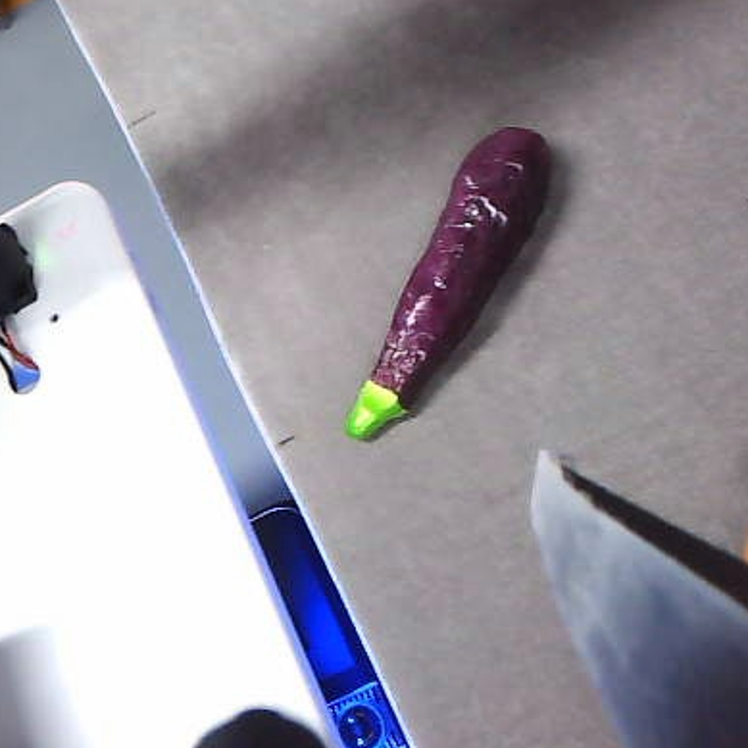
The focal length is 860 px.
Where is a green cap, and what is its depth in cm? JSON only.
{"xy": [375, 406], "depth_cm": 40.5}
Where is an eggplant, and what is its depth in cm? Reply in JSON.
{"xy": [498, 185], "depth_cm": 40.5}
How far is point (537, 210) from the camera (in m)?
0.416
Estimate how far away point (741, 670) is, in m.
0.088
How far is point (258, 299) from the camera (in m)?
0.461
